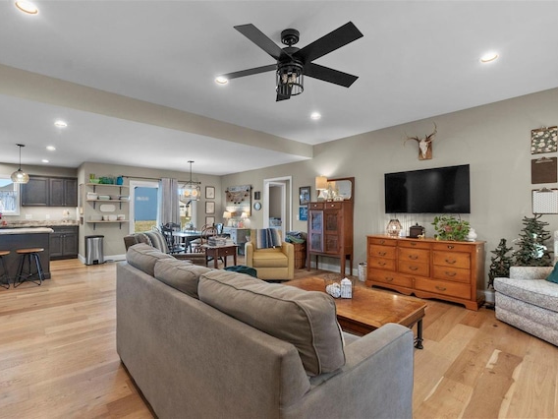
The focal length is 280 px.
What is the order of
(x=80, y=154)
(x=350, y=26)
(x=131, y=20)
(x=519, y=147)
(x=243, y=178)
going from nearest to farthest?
(x=350, y=26)
(x=131, y=20)
(x=519, y=147)
(x=80, y=154)
(x=243, y=178)

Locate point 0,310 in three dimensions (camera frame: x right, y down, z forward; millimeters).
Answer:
(-3484, 1259, 3388)

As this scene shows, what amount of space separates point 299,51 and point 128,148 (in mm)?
4261

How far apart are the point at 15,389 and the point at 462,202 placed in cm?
514

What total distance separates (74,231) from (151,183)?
2248 millimetres

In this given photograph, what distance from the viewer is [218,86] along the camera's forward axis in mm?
3261

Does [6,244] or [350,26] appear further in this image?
[6,244]

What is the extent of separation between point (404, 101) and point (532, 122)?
1567 mm

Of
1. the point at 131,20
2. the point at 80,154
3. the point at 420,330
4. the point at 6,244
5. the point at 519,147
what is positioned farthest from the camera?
the point at 80,154

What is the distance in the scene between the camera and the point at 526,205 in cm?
359

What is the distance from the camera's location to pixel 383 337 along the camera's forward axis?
50.1 inches

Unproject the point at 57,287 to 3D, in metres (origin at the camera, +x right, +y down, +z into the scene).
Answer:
(-3.58, 1.26, 4.39)

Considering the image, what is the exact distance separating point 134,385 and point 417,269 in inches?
145

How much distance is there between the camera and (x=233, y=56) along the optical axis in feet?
8.73

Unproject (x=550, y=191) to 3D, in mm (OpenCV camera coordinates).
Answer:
(3282, -220, 3404)

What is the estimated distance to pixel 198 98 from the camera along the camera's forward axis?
364 centimetres

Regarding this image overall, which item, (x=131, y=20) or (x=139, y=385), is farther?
(x=131, y=20)

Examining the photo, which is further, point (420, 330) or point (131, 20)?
point (420, 330)

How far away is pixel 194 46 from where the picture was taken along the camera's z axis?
249cm

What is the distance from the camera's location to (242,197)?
825cm

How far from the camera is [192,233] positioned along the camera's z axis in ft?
21.5

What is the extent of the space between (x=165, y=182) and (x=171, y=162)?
1.18m

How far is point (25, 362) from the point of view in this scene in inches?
88.7
